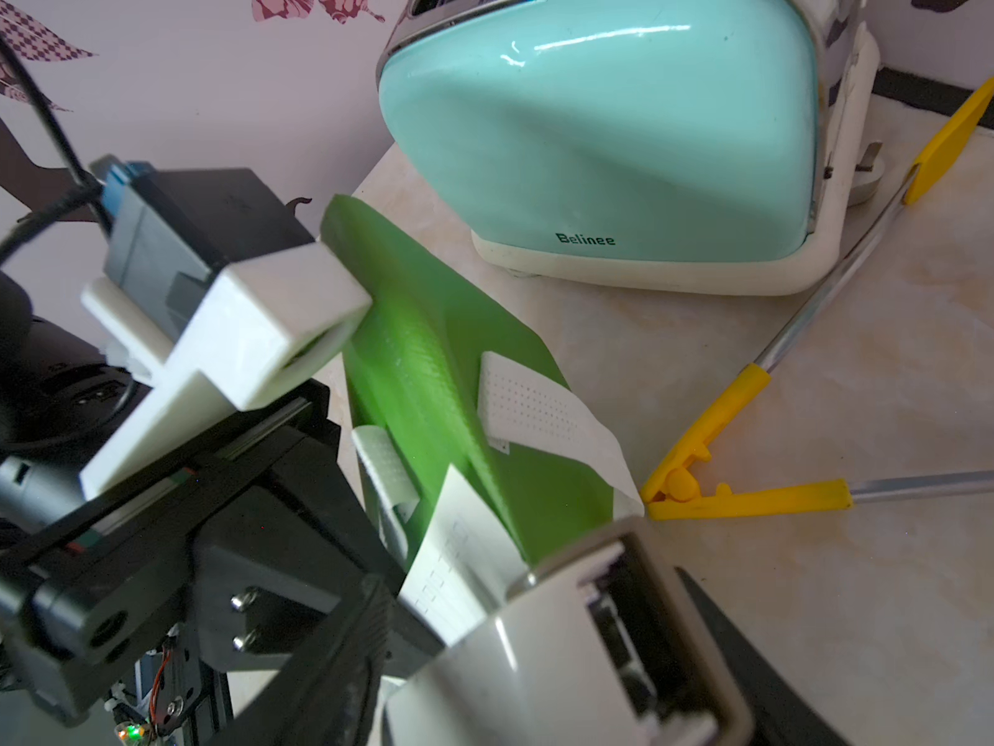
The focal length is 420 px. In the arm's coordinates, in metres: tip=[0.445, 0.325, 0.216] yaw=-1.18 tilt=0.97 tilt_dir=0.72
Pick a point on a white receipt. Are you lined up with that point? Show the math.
White receipt: pixel (444, 573)
Going straight down, the gripper lands at: (660, 580)
Offset right in the image: about -0.029 m
Offset up in the image: about 0.004 m
Image right, in the arm's axes = (cos(yaw), sin(yaw)) = (cos(-1.18), sin(-1.18)) = (0.381, -0.925)
Image up, in the arm's axes = (-sin(yaw), cos(yaw)) = (0.925, 0.381)
Move = offset right * image right + offset up * image up = -0.029 * (0.381, -0.925) + 0.004 * (0.925, 0.381) = (-0.007, 0.028) m
Target = tip + move = (0.445, 0.325) + (-0.007, 0.028) = (0.438, 0.353) m
Length of the move = sqrt((-0.007)^2 + 0.028^2) = 0.029 m
Lined up (within 0.02 m)? 0.029 >= 0.02, so no
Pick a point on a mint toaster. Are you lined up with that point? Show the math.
Mint toaster: pixel (634, 141)
Going straight down, the gripper lands at: (660, 580)
Offset right in the image: about 0.031 m (measured parallel to the ground, though from here the point appears left of the landing spot)
Offset up in the image: about 0.181 m
Image right, in the arm's axes = (cos(yaw), sin(yaw)) = (cos(-1.18), sin(-1.18)) = (0.381, -0.925)
Image up, in the arm's axes = (-sin(yaw), cos(yaw)) = (0.925, 0.381)
Move = offset right * image right + offset up * image up = 0.031 * (0.381, -0.925) + 0.181 * (0.925, 0.381) = (0.179, 0.040) m
Target = tip + move = (0.445, 0.325) + (0.179, 0.040) = (0.624, 0.365) m
Length of the move = sqrt(0.179^2 + 0.040^2) = 0.183 m
Lined up (within 0.02 m)? 0.183 >= 0.02, so no
